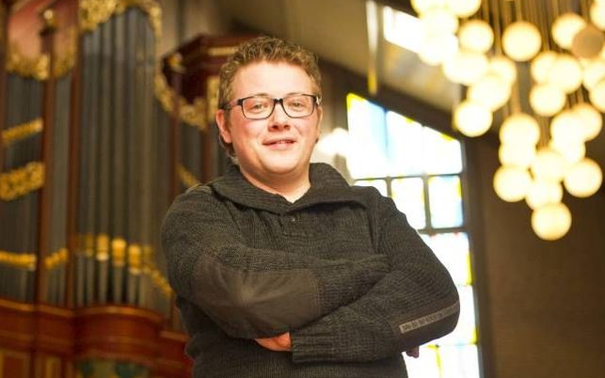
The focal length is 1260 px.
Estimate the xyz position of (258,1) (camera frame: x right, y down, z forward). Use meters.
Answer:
(-0.39, -1.64, 11.02)

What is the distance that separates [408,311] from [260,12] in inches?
373

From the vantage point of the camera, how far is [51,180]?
7.26 meters

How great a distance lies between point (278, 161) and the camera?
6.73 feet

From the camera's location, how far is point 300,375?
6.11 feet

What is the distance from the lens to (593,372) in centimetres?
1060

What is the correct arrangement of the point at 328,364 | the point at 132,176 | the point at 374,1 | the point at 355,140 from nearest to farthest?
the point at 328,364 → the point at 132,176 → the point at 374,1 → the point at 355,140

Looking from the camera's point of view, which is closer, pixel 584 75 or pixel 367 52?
pixel 584 75

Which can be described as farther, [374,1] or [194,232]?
[374,1]

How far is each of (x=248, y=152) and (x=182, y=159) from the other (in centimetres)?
639

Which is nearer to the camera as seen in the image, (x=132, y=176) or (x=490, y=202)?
(x=132, y=176)

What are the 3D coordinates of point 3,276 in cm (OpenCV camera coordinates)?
(-164, 48, 684)

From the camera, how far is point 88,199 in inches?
282

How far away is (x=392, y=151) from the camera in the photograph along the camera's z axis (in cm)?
1176

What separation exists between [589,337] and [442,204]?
178 centimetres

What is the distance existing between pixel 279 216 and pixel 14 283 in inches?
200

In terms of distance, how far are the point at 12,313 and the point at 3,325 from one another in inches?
3.6

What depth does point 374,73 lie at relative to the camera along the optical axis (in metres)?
11.6

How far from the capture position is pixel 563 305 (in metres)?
10.8

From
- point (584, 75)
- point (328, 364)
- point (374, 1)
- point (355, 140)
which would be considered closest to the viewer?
point (328, 364)

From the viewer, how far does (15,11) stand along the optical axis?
8258 mm

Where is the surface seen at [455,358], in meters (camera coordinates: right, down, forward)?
(1.32, 1.46, 10.92)

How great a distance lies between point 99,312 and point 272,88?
4967 millimetres
